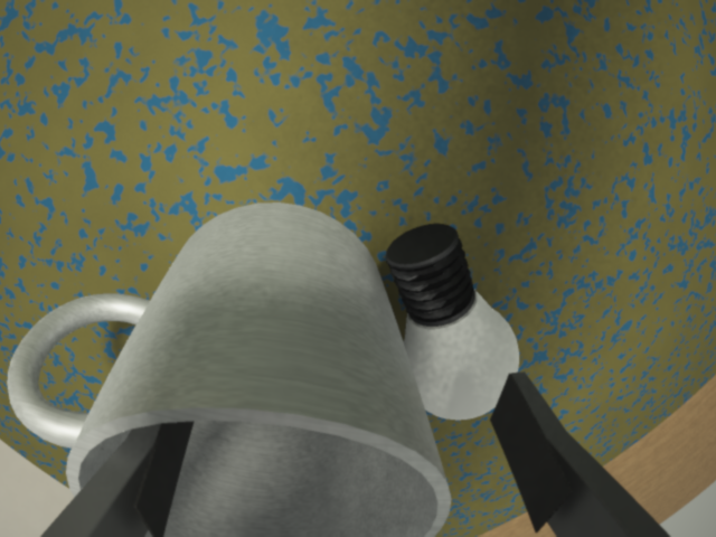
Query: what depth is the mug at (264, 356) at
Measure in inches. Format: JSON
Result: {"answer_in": 2.7}
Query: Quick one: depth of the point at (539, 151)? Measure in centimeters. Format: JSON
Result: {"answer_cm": 14.4}
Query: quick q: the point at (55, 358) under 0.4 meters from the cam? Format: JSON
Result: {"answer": true}
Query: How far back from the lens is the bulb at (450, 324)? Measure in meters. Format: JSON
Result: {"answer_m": 0.130}
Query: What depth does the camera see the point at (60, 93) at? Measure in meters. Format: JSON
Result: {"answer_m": 0.109}
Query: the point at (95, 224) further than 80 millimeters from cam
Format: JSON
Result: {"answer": true}
